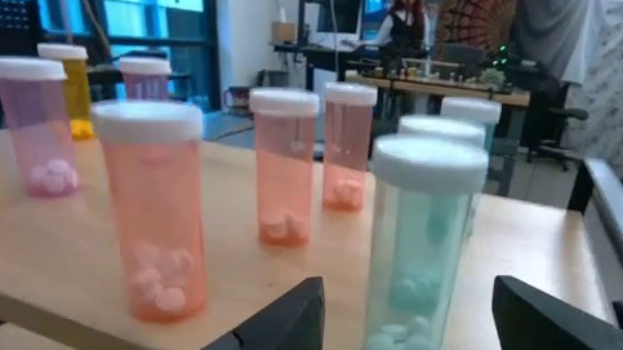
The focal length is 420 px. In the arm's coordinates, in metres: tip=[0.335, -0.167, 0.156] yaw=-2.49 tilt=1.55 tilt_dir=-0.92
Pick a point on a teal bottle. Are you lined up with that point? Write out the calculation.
Teal bottle: pixel (414, 252)
Spot straight below the gripper: (416, 291)
Error right in the picture ≈ -0.002 m
Error up in the picture ≈ -0.007 m, ignoring height (the point only appears above the landing spot because of the viewpoint)
Picture right, in the arm's axes = (cos(yaw), sin(yaw)) = (cos(-2.49), sin(-2.49)) = (-0.795, -0.606)
Picture up, in the arm's axes = (-sin(yaw), cos(yaw)) = (0.606, -0.795)
Move = error right × picture right + error up × picture up = -0.002 × (-0.795, -0.606) + (-0.007) × (0.606, -0.795) = (-0.003, 0.007) m
Goal = tip + move = (0.335, -0.167) + (-0.003, 0.007) = (0.332, -0.160) m
Length of the move = √((-0.003)² + 0.007²) = 0.008 m
Lined up (within 0.02 m)? 0.008 < 0.02, so yes
